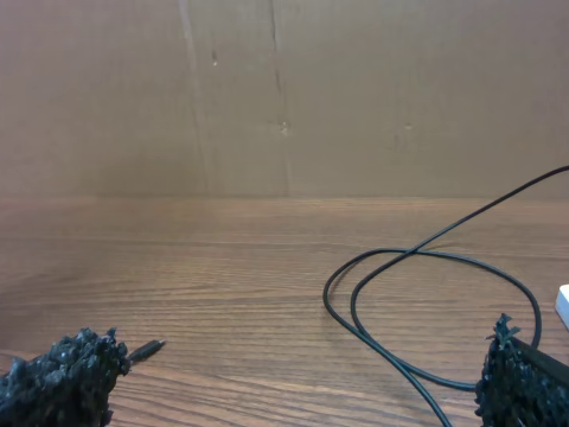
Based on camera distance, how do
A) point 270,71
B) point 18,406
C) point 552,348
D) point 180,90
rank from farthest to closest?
point 180,90 → point 270,71 → point 552,348 → point 18,406

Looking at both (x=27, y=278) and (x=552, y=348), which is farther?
(x=27, y=278)

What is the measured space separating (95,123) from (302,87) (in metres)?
0.382

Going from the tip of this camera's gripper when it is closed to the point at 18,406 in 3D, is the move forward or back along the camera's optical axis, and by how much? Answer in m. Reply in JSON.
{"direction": "back", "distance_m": 0.029}

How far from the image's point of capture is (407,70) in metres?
0.537

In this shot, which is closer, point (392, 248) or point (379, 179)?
point (392, 248)

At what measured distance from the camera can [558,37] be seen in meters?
0.476

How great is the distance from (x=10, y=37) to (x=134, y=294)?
0.537 metres

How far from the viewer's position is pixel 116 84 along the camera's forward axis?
25.79 inches

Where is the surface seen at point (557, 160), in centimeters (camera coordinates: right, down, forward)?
(39.6, -7.6, 53.3)

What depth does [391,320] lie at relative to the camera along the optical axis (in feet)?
1.187

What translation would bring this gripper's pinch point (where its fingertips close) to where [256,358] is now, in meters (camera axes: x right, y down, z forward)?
(-0.028, 0.093, 0.243)

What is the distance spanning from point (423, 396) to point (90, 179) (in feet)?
2.274

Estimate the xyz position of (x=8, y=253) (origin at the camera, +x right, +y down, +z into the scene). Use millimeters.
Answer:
(-400, 58, 574)

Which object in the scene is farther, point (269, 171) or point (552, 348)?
point (269, 171)

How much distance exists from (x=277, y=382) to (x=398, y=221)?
1.018 ft

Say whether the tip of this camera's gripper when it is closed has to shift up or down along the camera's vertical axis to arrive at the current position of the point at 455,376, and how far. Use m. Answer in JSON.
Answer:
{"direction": "down", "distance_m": 0.095}

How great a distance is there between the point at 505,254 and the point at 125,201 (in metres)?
0.621

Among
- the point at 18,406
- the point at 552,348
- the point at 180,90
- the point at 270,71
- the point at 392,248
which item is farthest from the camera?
the point at 180,90

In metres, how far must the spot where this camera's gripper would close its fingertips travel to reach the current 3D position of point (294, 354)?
0.260

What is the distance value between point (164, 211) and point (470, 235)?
475mm

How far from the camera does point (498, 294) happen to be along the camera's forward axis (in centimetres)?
37.7

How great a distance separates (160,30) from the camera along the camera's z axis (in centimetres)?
60.0

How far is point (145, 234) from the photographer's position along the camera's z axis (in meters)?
0.584

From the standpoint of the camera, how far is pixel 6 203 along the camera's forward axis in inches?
30.53

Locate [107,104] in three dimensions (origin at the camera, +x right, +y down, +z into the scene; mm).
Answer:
(-304, -187, 674)

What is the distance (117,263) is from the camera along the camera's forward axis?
1.680 feet
